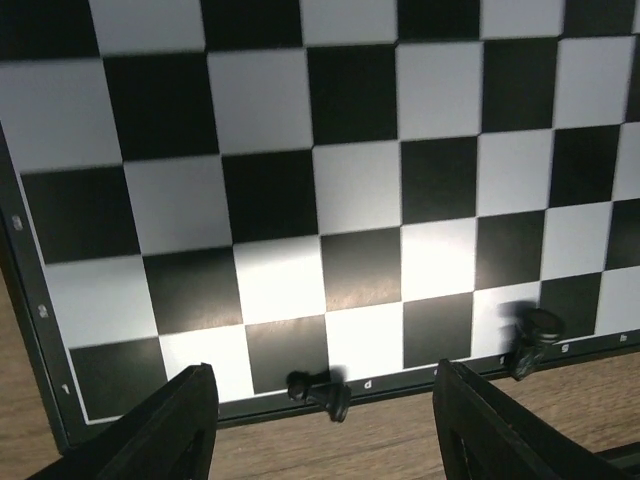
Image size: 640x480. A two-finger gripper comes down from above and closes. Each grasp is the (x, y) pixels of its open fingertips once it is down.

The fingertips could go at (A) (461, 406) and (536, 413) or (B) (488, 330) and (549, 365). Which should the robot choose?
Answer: B

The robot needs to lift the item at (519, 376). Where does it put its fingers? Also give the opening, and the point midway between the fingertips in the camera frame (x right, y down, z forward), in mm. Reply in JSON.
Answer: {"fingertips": [[483, 339], [561, 348]], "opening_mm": 40, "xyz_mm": [87, 44, 170]}

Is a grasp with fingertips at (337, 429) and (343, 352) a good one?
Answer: Yes

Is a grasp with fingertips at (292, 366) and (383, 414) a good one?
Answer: No

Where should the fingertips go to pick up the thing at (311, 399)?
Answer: [[325, 338], [325, 443]]

